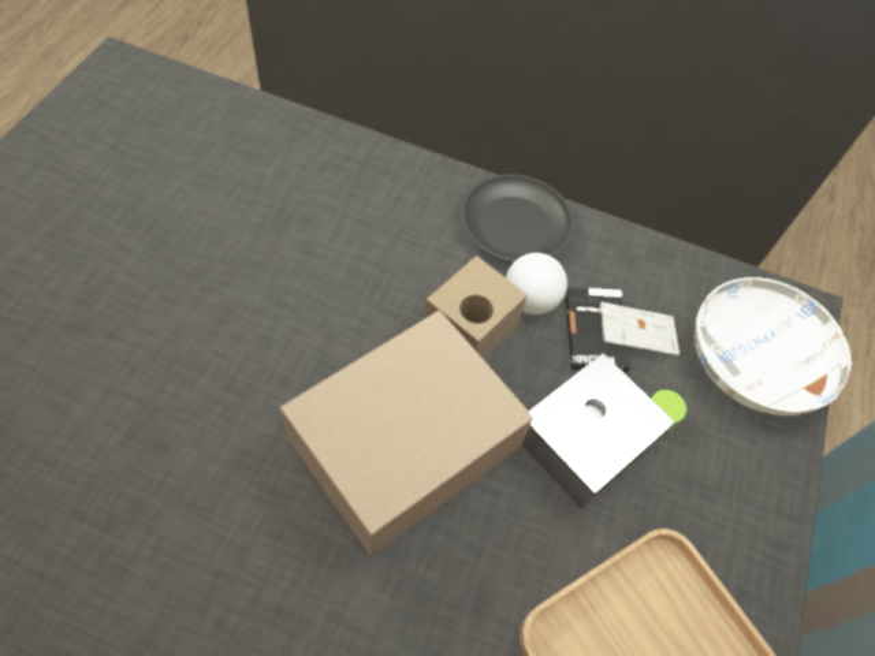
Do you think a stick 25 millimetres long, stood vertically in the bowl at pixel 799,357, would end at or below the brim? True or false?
true
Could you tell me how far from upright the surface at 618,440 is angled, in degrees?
around 90 degrees
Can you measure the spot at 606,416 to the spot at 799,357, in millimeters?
around 264 millimetres
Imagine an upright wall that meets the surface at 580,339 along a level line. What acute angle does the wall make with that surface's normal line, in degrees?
around 0 degrees
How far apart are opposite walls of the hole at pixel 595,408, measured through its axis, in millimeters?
around 23 millimetres
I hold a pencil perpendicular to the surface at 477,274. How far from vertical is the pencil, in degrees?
around 0 degrees
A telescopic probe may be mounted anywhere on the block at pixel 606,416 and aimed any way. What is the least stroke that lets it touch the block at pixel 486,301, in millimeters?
around 83 millimetres
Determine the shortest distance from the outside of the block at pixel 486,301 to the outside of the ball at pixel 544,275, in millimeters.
around 5 millimetres
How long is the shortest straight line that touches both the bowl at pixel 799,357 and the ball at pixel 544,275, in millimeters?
around 143 millimetres
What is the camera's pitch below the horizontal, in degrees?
around 59 degrees
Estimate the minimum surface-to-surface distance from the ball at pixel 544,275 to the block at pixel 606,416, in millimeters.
around 78 millimetres
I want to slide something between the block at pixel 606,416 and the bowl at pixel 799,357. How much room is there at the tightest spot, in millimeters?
around 81 millimetres
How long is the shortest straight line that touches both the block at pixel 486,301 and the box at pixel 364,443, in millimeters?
around 5 millimetres
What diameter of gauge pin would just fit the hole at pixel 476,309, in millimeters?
around 35 millimetres
